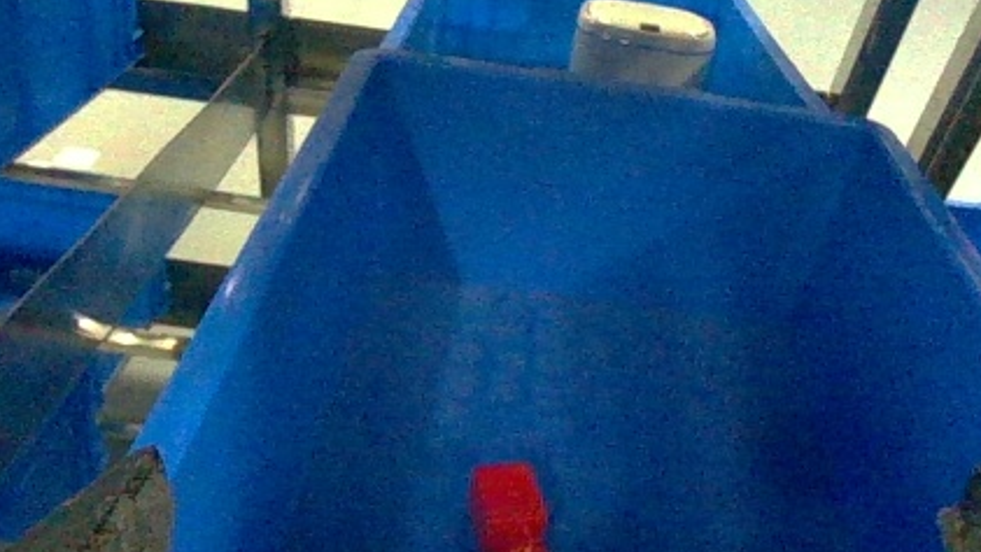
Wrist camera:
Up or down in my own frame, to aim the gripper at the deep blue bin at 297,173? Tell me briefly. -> The gripper should go down.
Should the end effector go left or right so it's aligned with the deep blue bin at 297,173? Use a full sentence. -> In this image, the deep blue bin at 297,173 sits on the gripper's left.
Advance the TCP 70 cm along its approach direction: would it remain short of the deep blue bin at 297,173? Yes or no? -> No.
